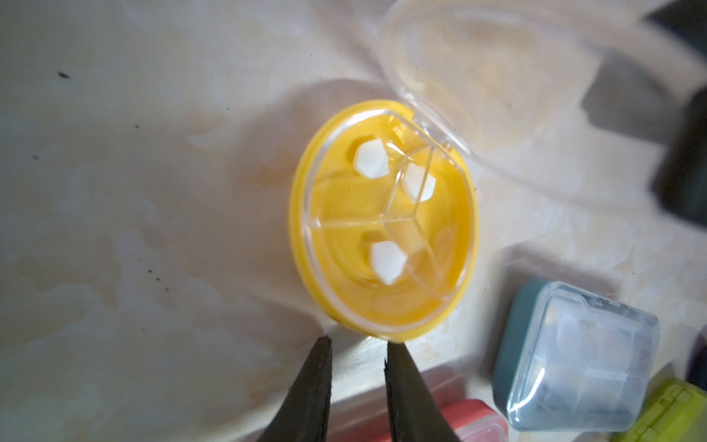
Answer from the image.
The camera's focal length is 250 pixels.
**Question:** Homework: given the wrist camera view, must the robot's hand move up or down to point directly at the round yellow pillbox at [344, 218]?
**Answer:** up

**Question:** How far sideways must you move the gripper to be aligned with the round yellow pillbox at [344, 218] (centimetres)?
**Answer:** left: 0.4

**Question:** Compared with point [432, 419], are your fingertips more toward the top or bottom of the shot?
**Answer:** top

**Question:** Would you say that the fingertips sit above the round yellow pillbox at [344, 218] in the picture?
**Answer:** no

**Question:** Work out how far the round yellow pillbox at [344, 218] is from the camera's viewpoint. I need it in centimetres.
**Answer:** 9.2

